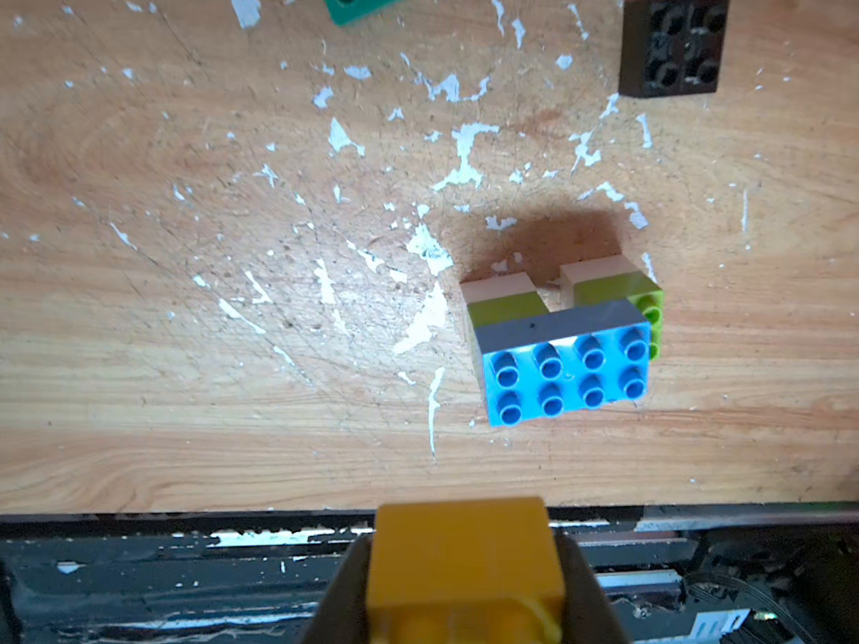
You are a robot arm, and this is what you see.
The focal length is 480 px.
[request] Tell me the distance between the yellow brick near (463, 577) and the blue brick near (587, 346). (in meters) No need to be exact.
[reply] 0.11 meters
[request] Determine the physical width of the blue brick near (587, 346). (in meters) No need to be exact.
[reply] 0.04 meters
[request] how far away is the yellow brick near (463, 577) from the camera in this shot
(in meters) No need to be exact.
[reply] 0.07 meters
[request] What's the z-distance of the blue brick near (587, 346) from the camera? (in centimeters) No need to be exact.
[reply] 17 centimeters
